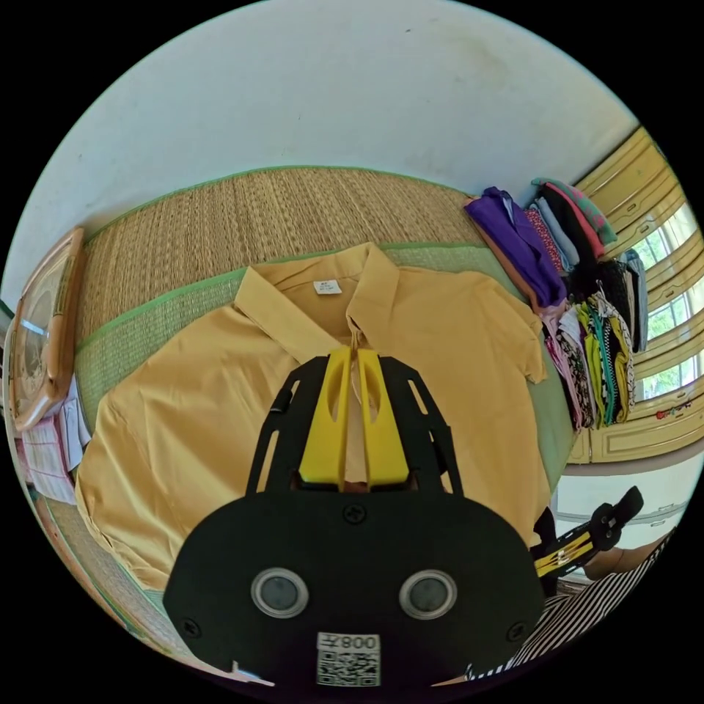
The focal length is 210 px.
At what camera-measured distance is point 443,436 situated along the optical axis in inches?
2.91

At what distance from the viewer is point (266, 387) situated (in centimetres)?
22.8

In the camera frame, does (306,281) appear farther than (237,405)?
Yes

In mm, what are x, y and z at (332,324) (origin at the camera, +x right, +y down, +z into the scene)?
(-29, -46, 271)

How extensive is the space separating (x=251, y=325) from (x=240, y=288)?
50mm

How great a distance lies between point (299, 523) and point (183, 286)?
0.325m

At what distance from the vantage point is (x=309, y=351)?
0.789 ft

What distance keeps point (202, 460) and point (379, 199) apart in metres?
0.558

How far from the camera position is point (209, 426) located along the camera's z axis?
19.6 cm

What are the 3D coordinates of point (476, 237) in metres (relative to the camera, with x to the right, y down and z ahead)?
(0.350, -0.349, 0.473)

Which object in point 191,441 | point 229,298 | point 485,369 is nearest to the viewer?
point 191,441

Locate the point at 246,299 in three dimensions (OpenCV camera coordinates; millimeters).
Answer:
(-131, -72, 226)

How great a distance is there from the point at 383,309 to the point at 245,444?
247 mm

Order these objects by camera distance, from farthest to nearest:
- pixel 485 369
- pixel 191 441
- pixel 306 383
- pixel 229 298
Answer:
1. pixel 485 369
2. pixel 229 298
3. pixel 191 441
4. pixel 306 383

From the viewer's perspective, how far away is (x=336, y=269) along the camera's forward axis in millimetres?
288

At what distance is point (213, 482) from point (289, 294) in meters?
0.253

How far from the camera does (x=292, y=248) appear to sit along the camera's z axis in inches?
11.31

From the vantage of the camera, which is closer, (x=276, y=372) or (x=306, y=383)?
(x=306, y=383)

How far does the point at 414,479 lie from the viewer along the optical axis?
6.1cm

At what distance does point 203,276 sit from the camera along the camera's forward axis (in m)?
0.237

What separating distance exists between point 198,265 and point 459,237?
566mm

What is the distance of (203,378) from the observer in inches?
8.08
